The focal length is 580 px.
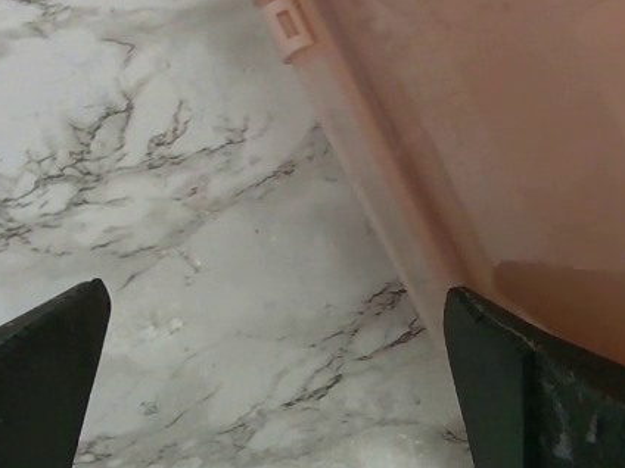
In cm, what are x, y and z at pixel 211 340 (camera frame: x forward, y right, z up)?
(27.0, -4.7, -5.0)

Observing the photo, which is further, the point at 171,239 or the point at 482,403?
the point at 171,239

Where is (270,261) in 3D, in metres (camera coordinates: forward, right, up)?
(0.273, -0.020, -0.013)

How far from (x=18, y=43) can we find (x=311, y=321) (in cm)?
19.3

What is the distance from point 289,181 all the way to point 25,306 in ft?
0.449

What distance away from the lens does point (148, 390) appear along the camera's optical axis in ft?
0.878

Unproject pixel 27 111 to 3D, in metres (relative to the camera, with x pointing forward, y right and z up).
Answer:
(0.268, -0.136, 0.059)

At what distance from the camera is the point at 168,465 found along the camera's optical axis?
26.7cm

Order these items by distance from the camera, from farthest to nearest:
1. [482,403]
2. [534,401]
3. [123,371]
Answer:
[123,371]
[482,403]
[534,401]

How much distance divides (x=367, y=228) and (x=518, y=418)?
179 millimetres

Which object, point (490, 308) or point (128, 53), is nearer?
point (490, 308)

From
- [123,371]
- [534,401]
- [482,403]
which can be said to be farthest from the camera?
[123,371]

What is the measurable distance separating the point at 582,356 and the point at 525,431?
0.62 inches

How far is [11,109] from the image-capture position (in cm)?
26.8

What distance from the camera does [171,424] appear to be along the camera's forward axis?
26.8cm

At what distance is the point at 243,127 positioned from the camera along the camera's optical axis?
0.274 metres

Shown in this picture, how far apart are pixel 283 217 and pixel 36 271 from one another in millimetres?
119

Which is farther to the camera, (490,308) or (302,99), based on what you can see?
(302,99)

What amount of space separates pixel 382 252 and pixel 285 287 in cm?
4.9

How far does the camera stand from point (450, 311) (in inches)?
5.63

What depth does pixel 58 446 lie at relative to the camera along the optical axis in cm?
12.0

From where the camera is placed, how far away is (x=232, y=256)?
27.2 cm

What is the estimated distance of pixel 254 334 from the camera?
0.890ft
